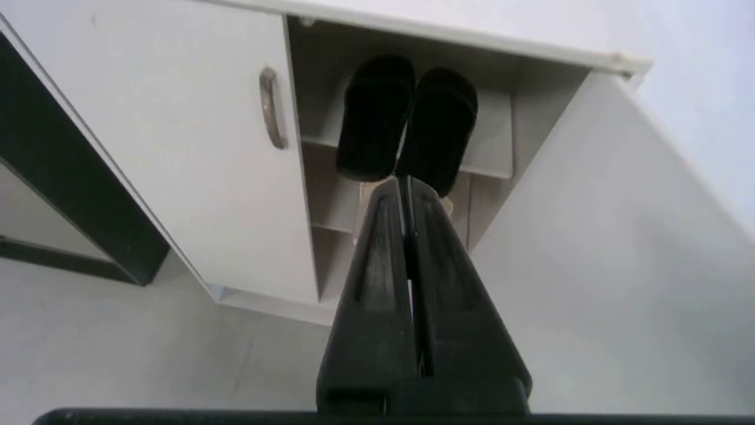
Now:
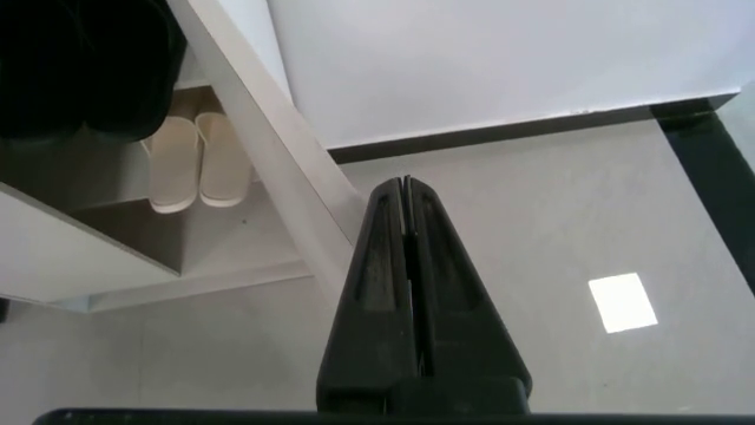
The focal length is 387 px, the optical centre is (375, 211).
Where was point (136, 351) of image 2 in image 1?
[245, 353]
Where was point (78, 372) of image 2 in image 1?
[192, 353]
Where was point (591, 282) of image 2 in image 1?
out of view
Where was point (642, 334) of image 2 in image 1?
out of view
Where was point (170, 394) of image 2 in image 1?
[261, 406]
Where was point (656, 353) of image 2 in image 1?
out of view
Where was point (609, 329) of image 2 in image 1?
out of view
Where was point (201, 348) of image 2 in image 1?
[301, 373]
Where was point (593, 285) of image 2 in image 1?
out of view
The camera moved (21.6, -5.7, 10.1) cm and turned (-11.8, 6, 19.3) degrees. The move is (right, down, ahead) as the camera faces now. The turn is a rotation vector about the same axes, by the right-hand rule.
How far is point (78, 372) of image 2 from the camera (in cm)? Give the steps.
In image 1: (192, 353)
Lens distortion: small
Corrected for the turn = (192, 353) rotated by (11.8, -6, -19.3) degrees = (199, 331)
Parallax in x = 199 - 78 = 121 px
Pixels from centre = 199 - 375 = -176 px
Depth = (focal length * move right - pixels from centre * move ahead) / parallax = (387 * 21.6 - (-176) * 10.1) / 121 = (8359.2 - (-1777.6)) / 121 = 10136.8 / 121 = 83.8 cm
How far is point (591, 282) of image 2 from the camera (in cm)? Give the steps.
In image 1: out of view, so can't triangulate
Depth by eye ~ 90.9 cm
